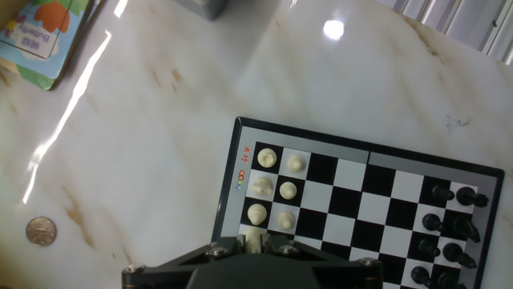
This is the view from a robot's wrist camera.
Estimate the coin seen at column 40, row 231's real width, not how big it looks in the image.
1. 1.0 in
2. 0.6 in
1.
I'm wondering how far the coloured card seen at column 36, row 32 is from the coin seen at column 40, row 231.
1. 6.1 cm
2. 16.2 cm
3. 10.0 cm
2.
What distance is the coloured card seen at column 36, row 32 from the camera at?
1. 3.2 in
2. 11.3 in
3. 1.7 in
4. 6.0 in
2.
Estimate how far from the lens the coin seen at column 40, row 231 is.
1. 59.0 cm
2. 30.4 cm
2.
